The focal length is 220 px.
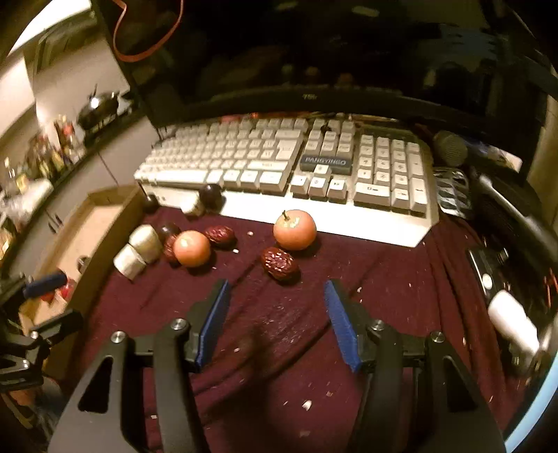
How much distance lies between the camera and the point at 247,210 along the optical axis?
22.6 centimetres

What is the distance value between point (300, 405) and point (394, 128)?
1.034ft

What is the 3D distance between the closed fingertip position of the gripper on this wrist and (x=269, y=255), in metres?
0.04

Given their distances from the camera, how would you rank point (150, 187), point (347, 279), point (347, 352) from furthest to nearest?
point (150, 187)
point (347, 279)
point (347, 352)

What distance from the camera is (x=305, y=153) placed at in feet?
0.77

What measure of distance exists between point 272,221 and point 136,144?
1096 mm

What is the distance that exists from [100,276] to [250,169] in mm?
230

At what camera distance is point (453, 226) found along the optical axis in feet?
0.51

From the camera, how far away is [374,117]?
25.5 cm

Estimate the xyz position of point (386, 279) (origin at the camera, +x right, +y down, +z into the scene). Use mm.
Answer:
(85, 38, 149)

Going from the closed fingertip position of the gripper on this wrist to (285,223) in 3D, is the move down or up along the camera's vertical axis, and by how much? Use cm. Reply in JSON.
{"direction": "up", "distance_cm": 4.2}

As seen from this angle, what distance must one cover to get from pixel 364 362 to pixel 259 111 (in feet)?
1.09

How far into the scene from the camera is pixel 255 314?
152mm

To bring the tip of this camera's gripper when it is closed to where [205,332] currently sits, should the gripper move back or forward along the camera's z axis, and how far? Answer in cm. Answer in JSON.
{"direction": "back", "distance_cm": 5.7}

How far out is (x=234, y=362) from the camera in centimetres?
12.9

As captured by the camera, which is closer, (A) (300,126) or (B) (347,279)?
(B) (347,279)

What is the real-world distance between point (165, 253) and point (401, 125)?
337 mm

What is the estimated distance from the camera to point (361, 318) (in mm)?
80

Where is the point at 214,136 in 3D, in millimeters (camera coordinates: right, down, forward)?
(-92, -139, 290)

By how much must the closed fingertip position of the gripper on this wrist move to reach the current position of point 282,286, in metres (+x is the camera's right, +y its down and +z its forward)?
(0.004, 0.007, 0.034)

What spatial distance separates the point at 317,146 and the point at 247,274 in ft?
0.52

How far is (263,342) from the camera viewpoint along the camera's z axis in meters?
0.14

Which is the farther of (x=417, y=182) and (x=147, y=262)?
(x=147, y=262)

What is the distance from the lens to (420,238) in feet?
0.53

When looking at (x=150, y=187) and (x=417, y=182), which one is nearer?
(x=417, y=182)

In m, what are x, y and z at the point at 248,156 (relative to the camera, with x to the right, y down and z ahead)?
(-0.034, -0.089, 0.247)

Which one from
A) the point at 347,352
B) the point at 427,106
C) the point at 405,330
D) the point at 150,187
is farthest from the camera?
the point at 150,187
